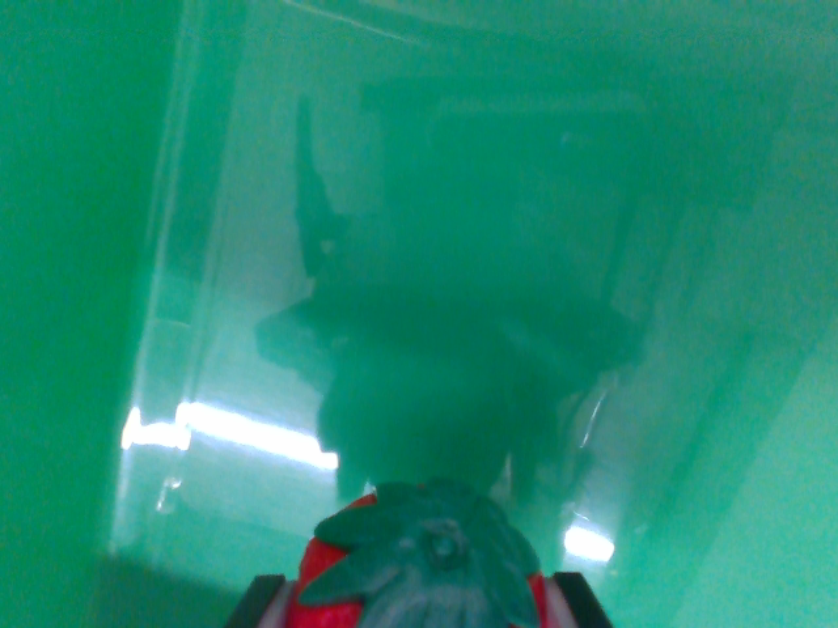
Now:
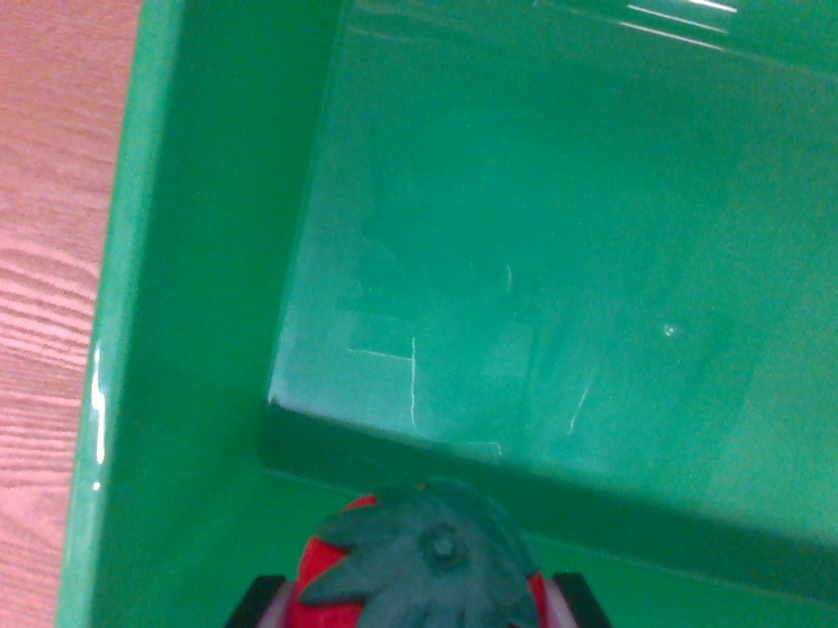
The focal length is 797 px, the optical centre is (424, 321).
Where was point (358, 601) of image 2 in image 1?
moved
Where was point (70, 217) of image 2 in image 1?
out of view
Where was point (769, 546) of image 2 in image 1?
out of view
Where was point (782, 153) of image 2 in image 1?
out of view
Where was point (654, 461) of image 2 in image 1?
out of view
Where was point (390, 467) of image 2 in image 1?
out of view
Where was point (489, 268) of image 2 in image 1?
out of view
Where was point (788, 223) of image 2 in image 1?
out of view
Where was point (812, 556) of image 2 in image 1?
out of view
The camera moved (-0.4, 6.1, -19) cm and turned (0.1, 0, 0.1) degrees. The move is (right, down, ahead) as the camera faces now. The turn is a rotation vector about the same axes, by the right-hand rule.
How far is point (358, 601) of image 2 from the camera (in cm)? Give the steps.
Match in image 1: it moved, so can't triangulate
Depth ≈ 12.2 cm
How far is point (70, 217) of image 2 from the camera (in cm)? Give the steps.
Match in image 1: out of view, so can't triangulate
Depth ≈ 23.5 cm
